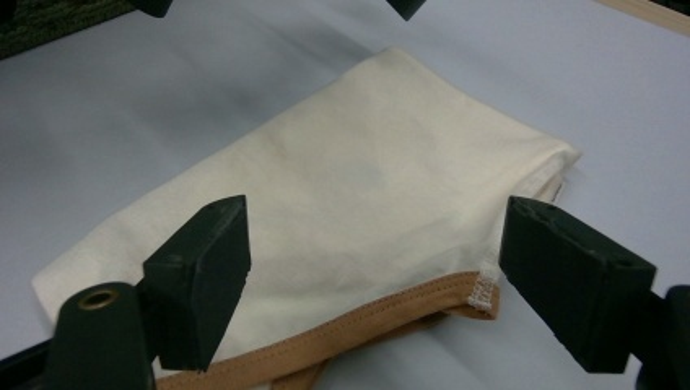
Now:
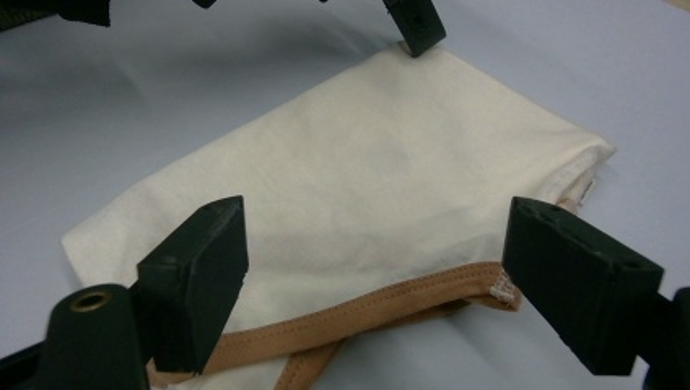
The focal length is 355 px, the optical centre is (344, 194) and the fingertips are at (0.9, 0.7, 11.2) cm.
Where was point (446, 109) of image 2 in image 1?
[418, 123]
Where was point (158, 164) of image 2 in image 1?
[131, 196]
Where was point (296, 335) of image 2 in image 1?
[277, 360]
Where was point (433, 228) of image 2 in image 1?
[410, 242]
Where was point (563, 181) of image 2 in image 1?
[532, 187]
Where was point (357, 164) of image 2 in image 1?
[332, 184]
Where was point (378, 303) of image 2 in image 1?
[358, 321]
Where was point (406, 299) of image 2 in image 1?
[385, 316]
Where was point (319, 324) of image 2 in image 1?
[300, 347]
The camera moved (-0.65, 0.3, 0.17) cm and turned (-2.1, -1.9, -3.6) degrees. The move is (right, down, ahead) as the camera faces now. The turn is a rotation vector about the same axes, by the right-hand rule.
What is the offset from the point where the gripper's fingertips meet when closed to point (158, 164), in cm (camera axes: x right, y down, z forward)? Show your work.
In image 1: (131, 196)
Lens distortion: small, but the point shifts too little to triangulate reliably
Depth ≈ 18.2 cm
Right of the camera = (x - centre x) * depth / focal length = (158 - 344) * 18.2 / 355 = -9.5 cm
Down from the camera = (y - centre y) * depth / focal length = (164 - 194) * 18.2 / 355 = -1.5 cm
Offset = (right, down, depth) - fingertips = (-9.5, -1.5, 18.2) - (0.9, 0.7, 11.2) = (-10.4, -2.2, 7.0) cm
Between the fingers? no
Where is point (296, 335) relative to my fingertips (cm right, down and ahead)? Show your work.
In image 1: (277, 360)
Lens distortion: small
With the camera's turn undone = (277, 360) rotated by (2.1, 1.9, 3.6) degrees = (280, 339)
Shift in x = 280 - 296 = -16 px
Pixels from centre = 280 - 344 = -64 px
Depth = (focal length * move right - pixels from centre * move ahead) / shift = (355 * (-0.65) - (-64) * 0.17) / (-16) = (-230.75 - (-10.88)) / (-16) = -219.87 / (-16) = 13.7 cm
Right of the camera = (x - centre x) * depth / focal length = (296 - 344) * 13.7 / 355 = -1.9 cm
Down from the camera = (y - centre y) * depth / focal length = (335 - 194) * 13.7 / 355 = 5.4 cm
Offset = (right, down, depth) - fingertips = (-1.9, 5.4, 13.7) - (0.9, 0.7, 11.2) = (-2.8, 4.7, 2.5) cm
Between the fingers? no
